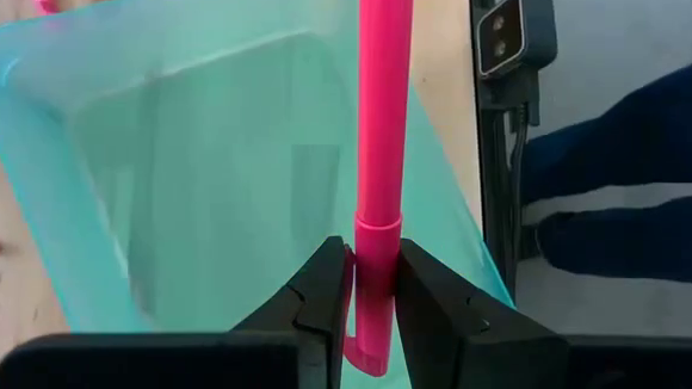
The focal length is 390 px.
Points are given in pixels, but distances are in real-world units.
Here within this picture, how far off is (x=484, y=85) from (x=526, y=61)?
0.130 feet

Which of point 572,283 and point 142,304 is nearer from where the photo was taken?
point 142,304

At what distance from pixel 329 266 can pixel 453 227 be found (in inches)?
7.19

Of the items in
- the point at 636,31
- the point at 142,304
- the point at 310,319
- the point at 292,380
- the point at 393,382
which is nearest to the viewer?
the point at 292,380

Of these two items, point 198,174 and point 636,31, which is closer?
point 198,174

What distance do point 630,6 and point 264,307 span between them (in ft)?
6.621

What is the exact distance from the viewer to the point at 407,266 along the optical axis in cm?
8.8

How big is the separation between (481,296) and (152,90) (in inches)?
9.31

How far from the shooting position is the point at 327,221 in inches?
9.90

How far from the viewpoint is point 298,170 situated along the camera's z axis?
0.252m

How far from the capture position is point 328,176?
25.6 centimetres

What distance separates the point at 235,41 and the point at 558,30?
1.568 meters

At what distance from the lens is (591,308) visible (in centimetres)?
126.8

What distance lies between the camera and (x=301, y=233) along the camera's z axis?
247 mm

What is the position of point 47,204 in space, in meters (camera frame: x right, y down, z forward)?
(-0.144, 0.005, 0.181)

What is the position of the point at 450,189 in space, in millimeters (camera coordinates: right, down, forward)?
(63, -3, 235)

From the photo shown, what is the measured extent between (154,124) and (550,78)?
4.922 ft

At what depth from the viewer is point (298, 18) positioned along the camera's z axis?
0.816ft

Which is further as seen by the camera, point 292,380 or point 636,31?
point 636,31

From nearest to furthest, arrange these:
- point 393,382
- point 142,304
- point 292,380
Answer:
point 292,380, point 142,304, point 393,382

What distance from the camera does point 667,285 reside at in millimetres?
1354

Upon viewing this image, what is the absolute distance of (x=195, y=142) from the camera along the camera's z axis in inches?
9.42

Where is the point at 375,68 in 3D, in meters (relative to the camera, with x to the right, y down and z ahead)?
(0.006, -0.025, 0.076)
